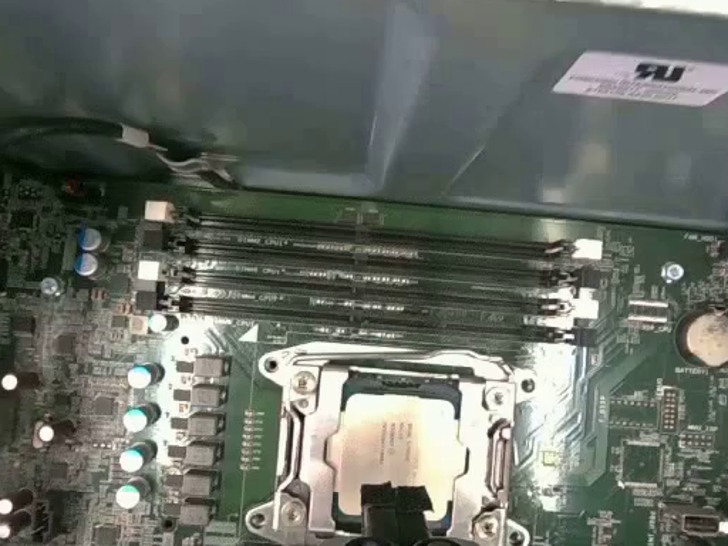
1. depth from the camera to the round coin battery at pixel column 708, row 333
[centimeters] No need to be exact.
about 21 centimeters
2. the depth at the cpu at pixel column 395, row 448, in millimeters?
about 199 millimeters
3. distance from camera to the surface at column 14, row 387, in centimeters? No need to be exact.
about 19 centimeters
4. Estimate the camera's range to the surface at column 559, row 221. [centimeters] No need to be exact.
about 21 centimeters
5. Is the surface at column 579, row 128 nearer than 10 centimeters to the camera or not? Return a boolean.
false
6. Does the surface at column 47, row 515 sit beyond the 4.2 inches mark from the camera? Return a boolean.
true
